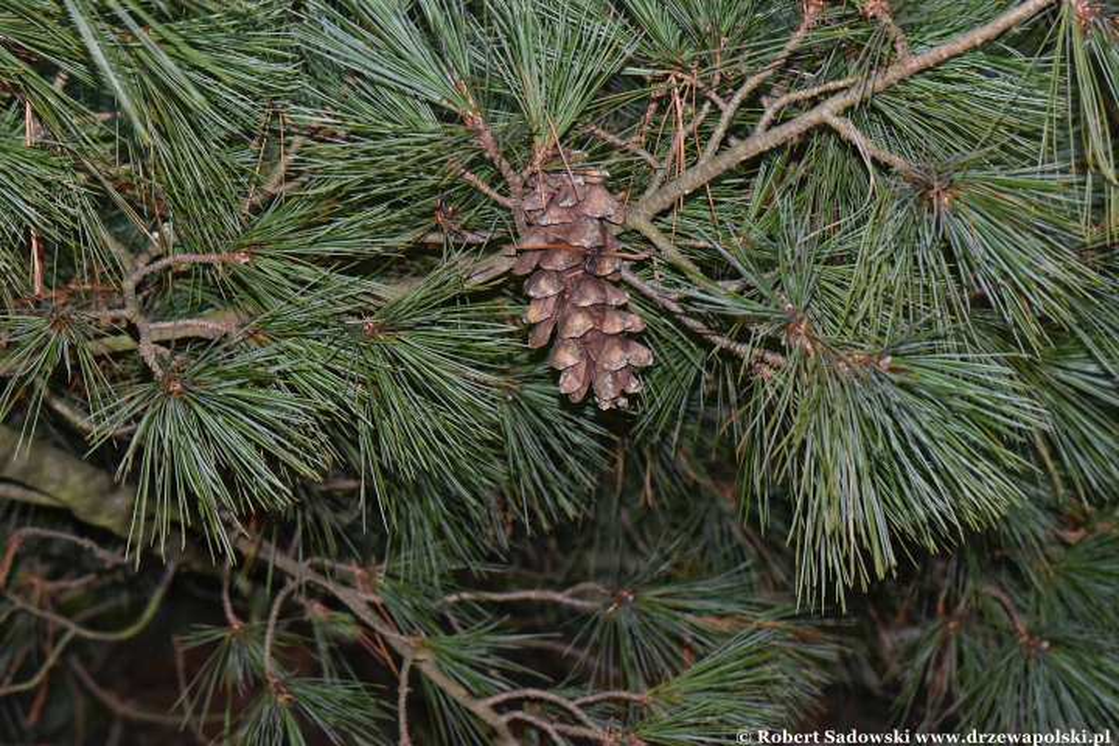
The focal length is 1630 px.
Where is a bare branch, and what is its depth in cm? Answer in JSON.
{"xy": [526, 597], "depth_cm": 88.0}
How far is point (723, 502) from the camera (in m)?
0.996
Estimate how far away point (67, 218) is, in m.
0.684
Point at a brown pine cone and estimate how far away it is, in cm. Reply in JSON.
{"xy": [578, 286], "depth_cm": 66.0}
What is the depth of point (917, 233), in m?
0.657
